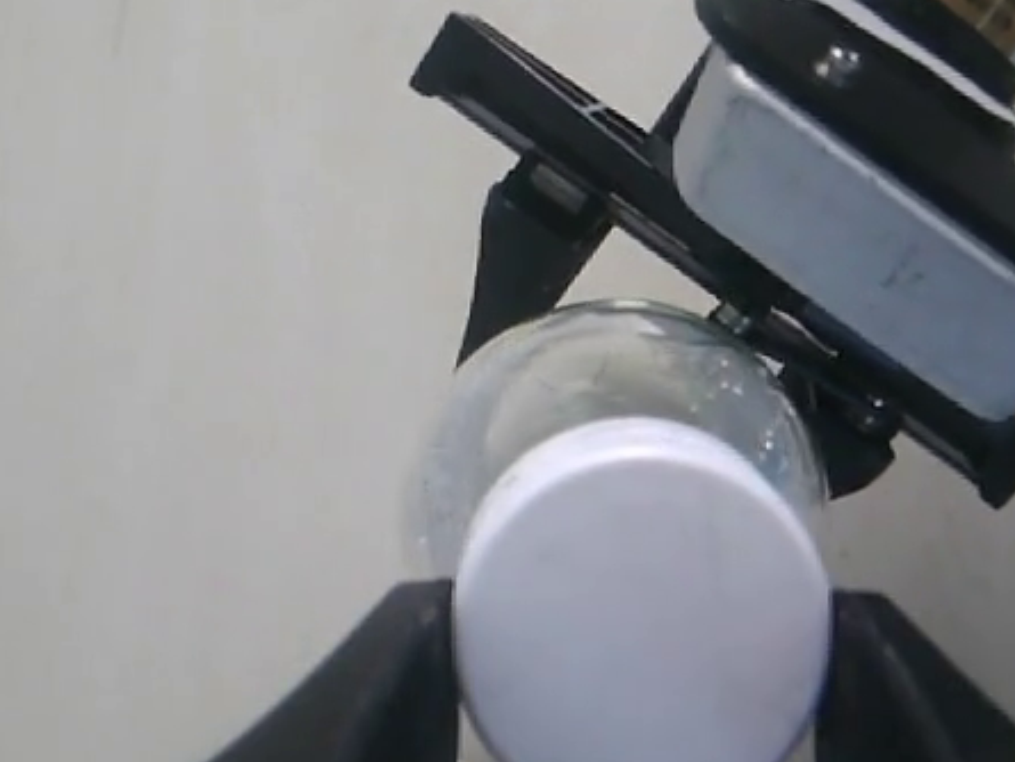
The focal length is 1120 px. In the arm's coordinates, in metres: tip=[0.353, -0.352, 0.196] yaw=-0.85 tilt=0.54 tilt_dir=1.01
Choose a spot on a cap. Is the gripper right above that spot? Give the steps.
Cap: at (644, 623)
Where the gripper would land: (766, 589)
Gap right in the picture ≈ 0.000 m
Gap up in the picture ≈ 0.006 m (measured in the arm's xy plane; from this camera angle, the point appears below the landing spot)
Picture right, in the arm's axes = (cos(yaw), sin(yaw)) = (cos(-0.85), sin(-0.85)) = (0.660, -0.751)
Picture up, in the arm's axes = (-sin(yaw), cos(yaw)) = (0.751, 0.660)
Move = gap right * picture right + gap up * picture up = 0.000 * (0.660, -0.751) + 0.006 * (0.751, 0.660) = (0.005, 0.004) m
New position = tip + move = (0.353, -0.352) + (0.005, 0.004) = (0.358, -0.348) m
Distance to move = sqrt(0.005^2 + 0.004^2) = 0.006 m
Lined up (within 0.02 m)? 0.006 < 0.02, so yes
